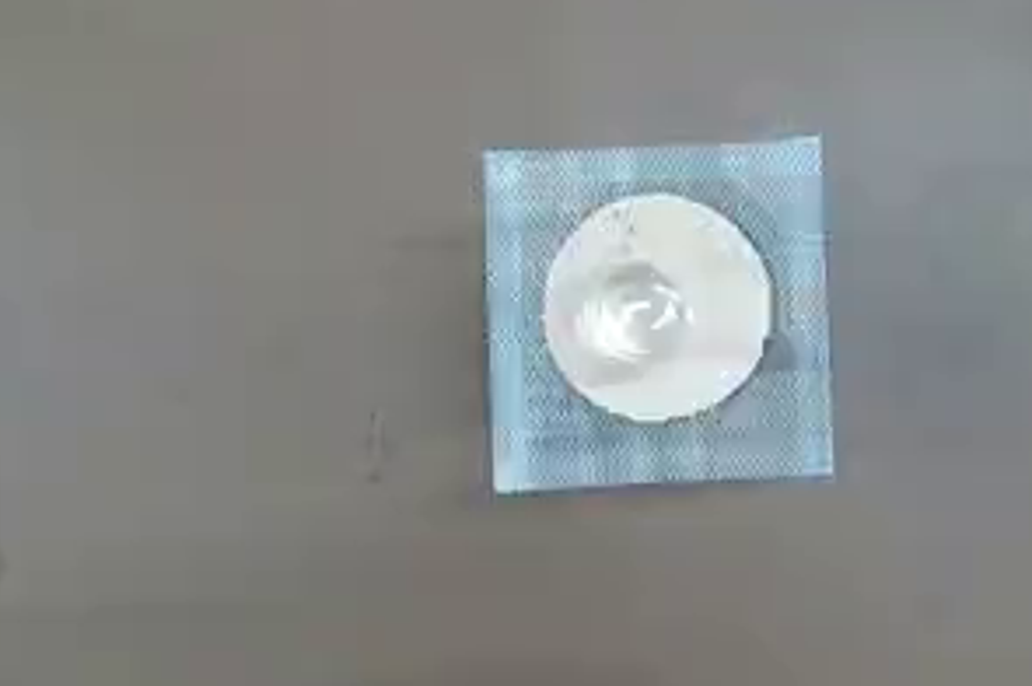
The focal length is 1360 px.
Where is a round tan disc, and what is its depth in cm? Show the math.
Position in the image: (655, 292)
Opposite edges: (578, 389), (736, 230)
Apparent size = √((736 − 578)² + (389 − 230)²) = 224 px
True size ≈ 8.2 cm
Distance from the camera = focal length × true size / apparent size = 1360 × 8.2 / 224 = 49.8 cm
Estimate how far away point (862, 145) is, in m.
0.620
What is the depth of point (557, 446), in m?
0.506
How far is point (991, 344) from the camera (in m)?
0.620
